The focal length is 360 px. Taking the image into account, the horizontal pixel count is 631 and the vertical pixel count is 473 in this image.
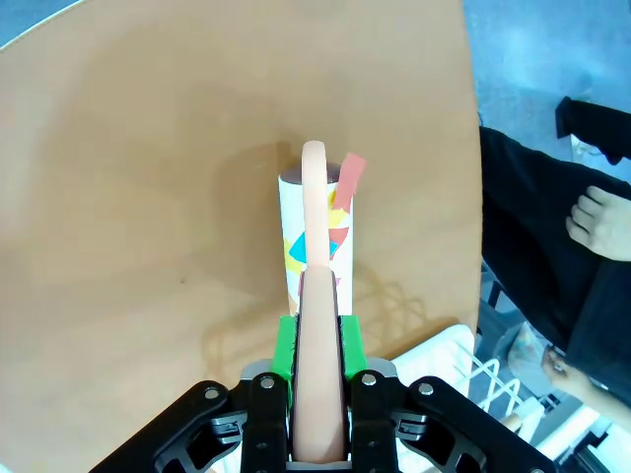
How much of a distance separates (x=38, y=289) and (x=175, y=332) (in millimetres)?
107

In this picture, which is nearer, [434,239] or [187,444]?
[187,444]

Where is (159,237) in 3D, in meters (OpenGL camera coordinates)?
(-0.098, 0.003, -0.212)

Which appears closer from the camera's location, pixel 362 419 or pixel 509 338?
pixel 362 419

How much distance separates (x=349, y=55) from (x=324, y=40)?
0.019 m

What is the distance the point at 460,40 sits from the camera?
0.731ft

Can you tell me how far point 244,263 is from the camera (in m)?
0.240

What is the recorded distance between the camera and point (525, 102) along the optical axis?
1.284 m

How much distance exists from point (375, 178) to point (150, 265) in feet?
0.540

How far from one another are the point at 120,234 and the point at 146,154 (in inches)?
2.09

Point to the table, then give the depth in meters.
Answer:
(148, 197), 0.199 meters

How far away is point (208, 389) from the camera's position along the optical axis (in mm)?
95

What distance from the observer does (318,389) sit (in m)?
0.105

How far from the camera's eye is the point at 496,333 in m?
1.291

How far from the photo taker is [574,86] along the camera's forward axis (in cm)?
135.5

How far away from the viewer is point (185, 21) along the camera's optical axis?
164 millimetres

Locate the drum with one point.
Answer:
(293,217)

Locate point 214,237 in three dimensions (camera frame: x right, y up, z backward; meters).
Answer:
(-0.064, 0.003, -0.225)

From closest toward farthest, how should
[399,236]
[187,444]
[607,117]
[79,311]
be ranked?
[187,444], [79,311], [399,236], [607,117]
